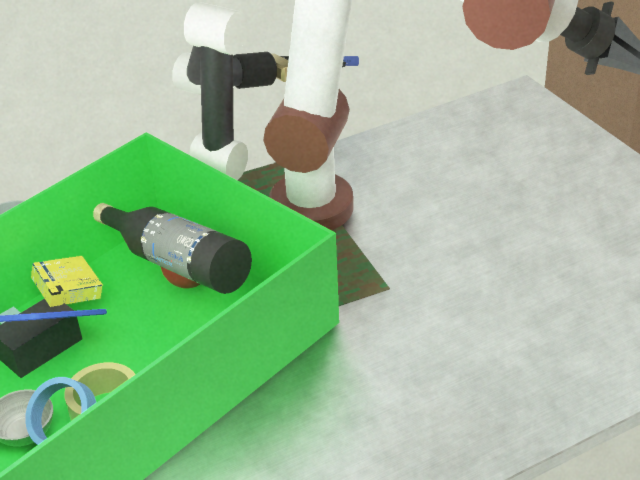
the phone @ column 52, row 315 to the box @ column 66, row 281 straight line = 17 centimeters
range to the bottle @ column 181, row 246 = 149 centimeters
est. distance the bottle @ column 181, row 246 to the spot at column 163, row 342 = 18 centimeters
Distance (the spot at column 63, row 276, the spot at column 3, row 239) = 10 centimeters
